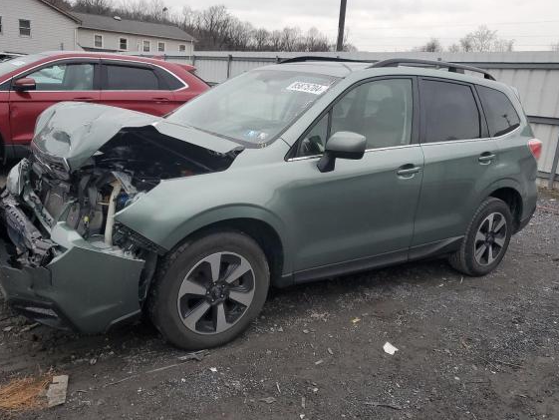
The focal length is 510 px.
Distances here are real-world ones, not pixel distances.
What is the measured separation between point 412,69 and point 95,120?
2.42 m

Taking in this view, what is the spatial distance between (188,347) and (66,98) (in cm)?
515

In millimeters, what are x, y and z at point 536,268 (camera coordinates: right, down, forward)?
(2619, 599, 5239)

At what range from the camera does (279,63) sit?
4.39 meters

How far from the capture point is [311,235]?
3.37 metres

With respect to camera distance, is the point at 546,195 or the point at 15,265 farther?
the point at 546,195

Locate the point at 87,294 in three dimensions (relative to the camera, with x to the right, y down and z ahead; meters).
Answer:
(-1.00, 0.44, 2.60)

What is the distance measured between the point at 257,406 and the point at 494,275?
3130mm

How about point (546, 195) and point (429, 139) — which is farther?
point (546, 195)

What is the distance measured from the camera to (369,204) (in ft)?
11.8

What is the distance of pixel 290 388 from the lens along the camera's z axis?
287 centimetres

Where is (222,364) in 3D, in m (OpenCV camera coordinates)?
(-0.34, 0.92, 3.02)

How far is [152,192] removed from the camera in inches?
109

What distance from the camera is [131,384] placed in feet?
9.07

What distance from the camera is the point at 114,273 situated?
2633 millimetres

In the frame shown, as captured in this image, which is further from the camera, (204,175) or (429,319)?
(429,319)

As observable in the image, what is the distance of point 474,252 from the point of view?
181 inches

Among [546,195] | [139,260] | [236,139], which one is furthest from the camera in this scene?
[546,195]

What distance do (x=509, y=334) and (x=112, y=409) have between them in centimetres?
281

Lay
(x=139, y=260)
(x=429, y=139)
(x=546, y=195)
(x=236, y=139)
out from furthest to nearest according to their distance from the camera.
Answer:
(x=546, y=195), (x=429, y=139), (x=236, y=139), (x=139, y=260)

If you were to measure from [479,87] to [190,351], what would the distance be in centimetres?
336

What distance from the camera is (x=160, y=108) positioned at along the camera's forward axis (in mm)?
7532

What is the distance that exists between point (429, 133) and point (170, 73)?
4.87 meters
